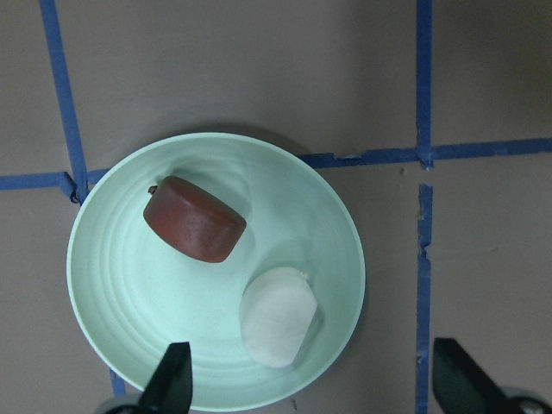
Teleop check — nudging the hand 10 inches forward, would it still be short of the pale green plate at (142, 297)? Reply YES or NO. NO
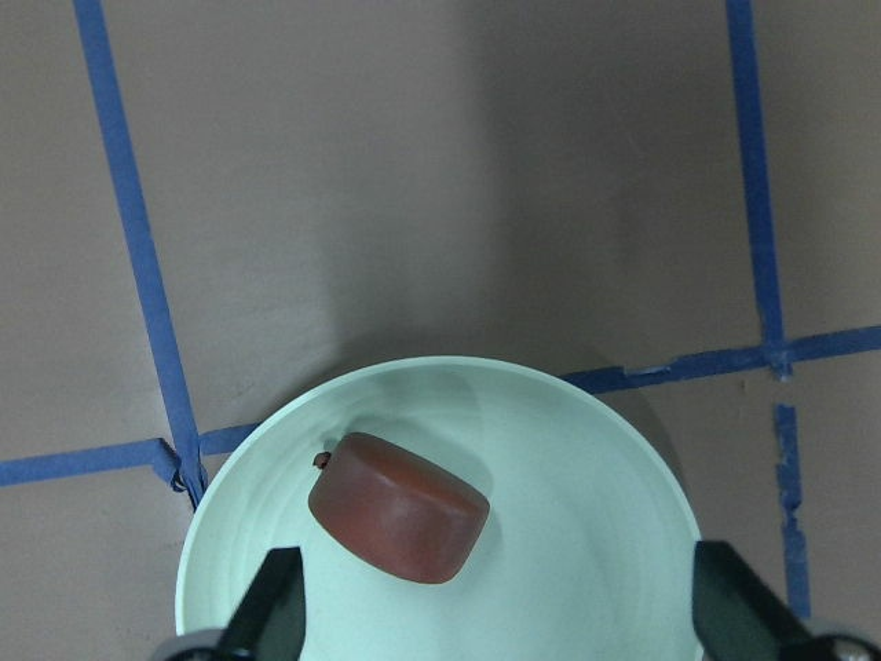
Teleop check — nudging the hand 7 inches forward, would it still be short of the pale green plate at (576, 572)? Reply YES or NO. NO
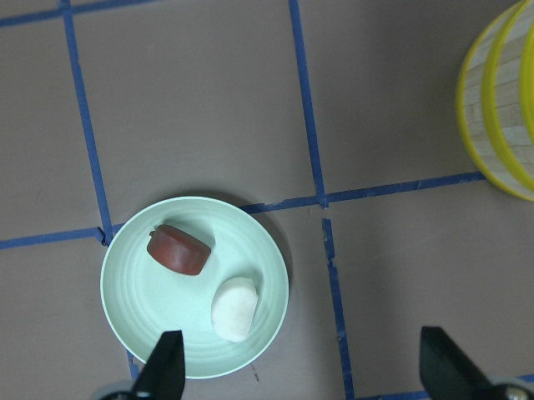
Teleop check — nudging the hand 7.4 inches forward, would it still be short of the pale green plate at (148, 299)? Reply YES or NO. YES
